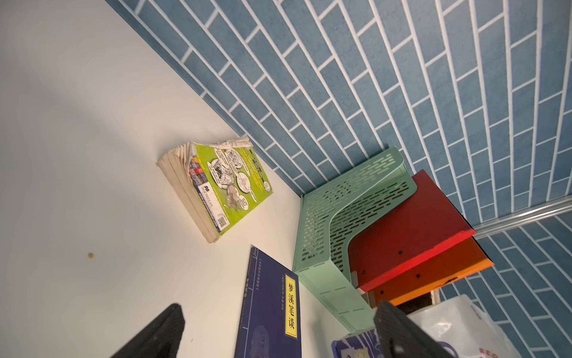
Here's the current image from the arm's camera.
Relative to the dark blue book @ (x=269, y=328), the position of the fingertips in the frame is higher.
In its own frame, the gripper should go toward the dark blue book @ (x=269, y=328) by 1.5 centimeters to the left and 22.0 centimeters down.
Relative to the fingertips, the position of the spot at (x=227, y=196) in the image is higher.
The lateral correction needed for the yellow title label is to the right.
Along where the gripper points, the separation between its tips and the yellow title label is 16.9 centimeters.
